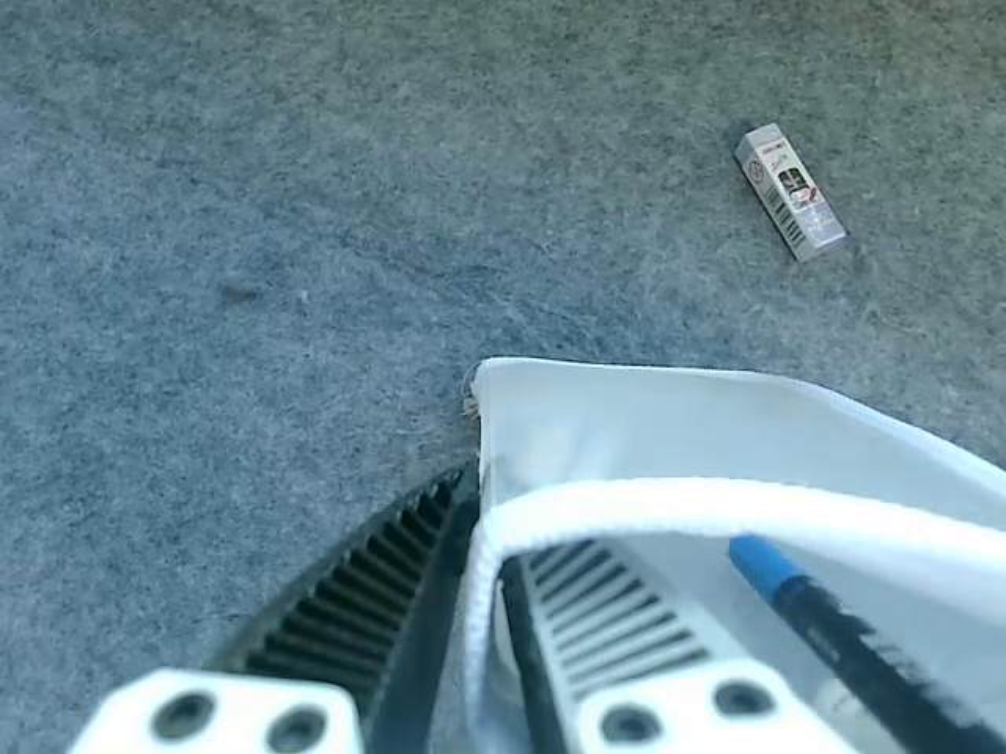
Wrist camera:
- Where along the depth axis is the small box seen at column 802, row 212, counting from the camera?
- It's about 293 mm away.
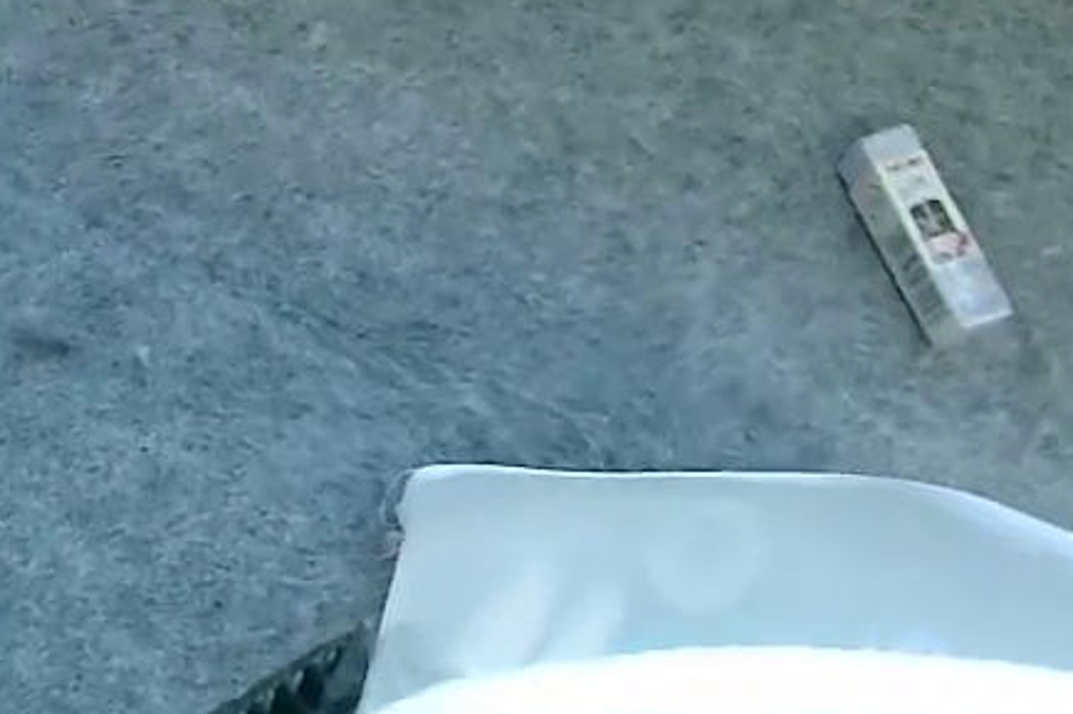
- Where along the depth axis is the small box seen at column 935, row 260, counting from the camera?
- It's about 289 mm away.
